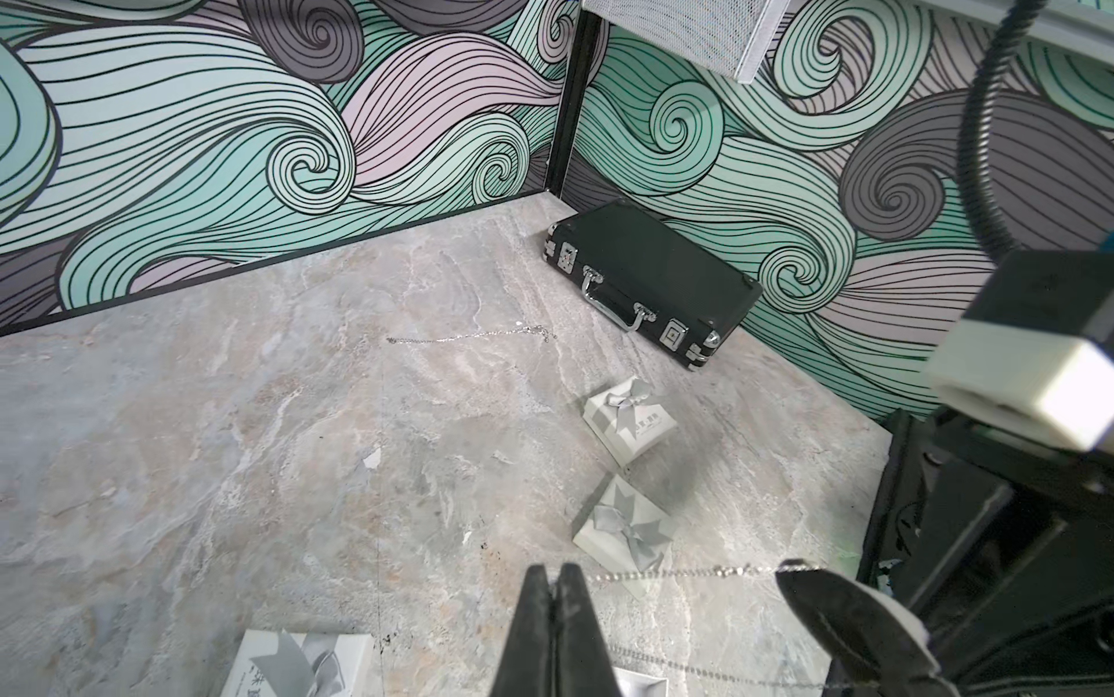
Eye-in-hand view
(1) The black case — depth in centimetres? Use a full sentence.
Solution: The distance between the camera and the black case comes out to 55.7 cm.
(2) How long is it, the black case in centimetres? Tell me briefly.
Solution: Along its longest axis, the black case measures 28.9 cm.
(3) Which is at a greater distance from the camera, the box at pixel (284,664) or the grey bow at pixel (612,518)? Use a full sentence.
Solution: Between the box at pixel (284,664) and the grey bow at pixel (612,518), the object deeper in the scene is the grey bow.
